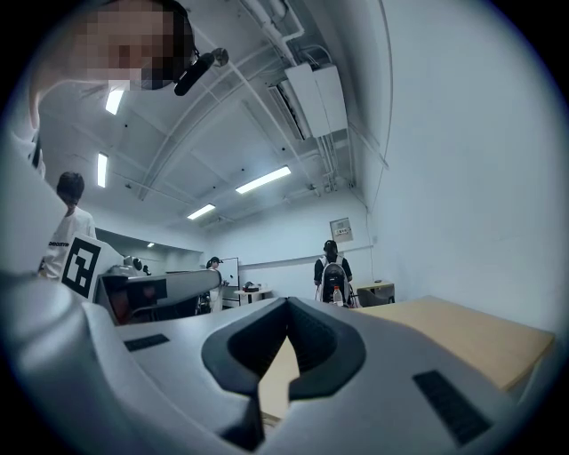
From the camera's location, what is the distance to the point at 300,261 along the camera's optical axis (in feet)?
11.345

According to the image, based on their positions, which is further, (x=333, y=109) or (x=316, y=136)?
(x=316, y=136)

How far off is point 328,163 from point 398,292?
267.6 cm

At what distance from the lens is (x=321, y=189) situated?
343.3 centimetres

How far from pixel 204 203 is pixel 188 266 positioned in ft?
12.088

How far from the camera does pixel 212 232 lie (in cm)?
521.7

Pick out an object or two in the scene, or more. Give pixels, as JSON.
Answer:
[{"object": "table", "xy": [461, 334]}]

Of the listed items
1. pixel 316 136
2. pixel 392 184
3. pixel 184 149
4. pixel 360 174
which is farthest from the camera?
pixel 360 174

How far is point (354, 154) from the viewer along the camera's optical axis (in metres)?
2.272

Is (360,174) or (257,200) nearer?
(360,174)

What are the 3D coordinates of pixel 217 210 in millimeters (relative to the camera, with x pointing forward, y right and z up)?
(4265, -2413, 706)

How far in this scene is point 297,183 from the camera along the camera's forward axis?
3.362 metres

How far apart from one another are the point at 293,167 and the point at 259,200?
1463 mm

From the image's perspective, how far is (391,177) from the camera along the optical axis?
1.211 metres

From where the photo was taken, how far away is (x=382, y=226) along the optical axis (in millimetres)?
1970

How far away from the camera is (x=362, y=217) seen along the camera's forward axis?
292.8 cm

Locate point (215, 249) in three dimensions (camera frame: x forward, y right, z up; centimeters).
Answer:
(491.7, -285.8, -73.7)

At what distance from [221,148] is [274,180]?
4.686ft
